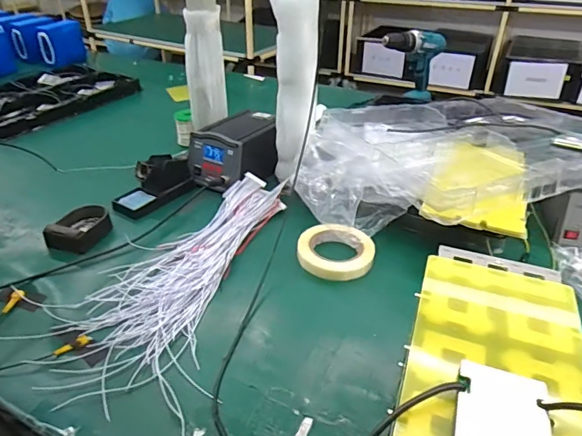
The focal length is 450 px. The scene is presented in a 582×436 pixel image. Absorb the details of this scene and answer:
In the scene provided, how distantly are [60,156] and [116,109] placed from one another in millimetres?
245

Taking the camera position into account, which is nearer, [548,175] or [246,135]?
[548,175]

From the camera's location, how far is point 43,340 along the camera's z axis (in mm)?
551

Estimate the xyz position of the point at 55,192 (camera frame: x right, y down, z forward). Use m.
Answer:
(-0.511, -0.055, 0.962)

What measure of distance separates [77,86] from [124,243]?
896mm

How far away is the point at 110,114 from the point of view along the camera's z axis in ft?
4.439

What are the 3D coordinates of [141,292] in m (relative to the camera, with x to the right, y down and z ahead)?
(-0.206, 0.102, 0.618)

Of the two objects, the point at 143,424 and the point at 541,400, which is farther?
the point at 143,424

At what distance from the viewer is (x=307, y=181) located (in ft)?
2.336

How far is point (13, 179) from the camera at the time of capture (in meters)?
0.875

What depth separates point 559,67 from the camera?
2.452m

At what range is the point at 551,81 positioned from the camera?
8.137ft

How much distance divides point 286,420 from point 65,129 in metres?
1.061

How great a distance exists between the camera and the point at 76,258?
694 millimetres

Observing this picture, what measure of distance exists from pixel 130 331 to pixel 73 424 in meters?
0.126

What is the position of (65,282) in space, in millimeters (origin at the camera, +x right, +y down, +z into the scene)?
(-331, 95, 653)

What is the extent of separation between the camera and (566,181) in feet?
2.268

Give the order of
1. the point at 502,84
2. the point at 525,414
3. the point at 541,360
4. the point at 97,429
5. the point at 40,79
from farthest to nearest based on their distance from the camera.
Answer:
the point at 502,84 → the point at 40,79 → the point at 97,429 → the point at 541,360 → the point at 525,414

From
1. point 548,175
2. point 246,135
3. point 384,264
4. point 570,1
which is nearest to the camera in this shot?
point 548,175

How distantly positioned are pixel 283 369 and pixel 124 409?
183mm

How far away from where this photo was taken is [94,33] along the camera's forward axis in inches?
99.02

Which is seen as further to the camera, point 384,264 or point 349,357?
point 384,264

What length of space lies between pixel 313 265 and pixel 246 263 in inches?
4.07
